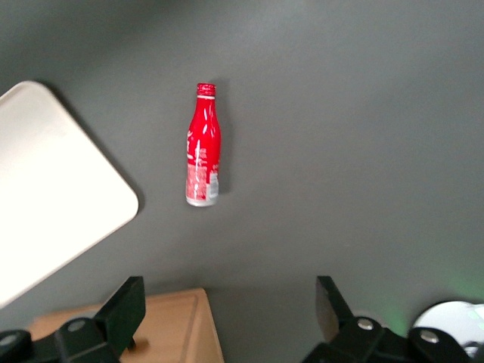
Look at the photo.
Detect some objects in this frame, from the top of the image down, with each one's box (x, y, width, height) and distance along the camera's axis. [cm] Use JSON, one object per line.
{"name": "white tray", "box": [0, 82, 138, 226], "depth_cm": 48.8}
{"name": "red bottle", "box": [186, 83, 35, 123], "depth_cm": 42.2}

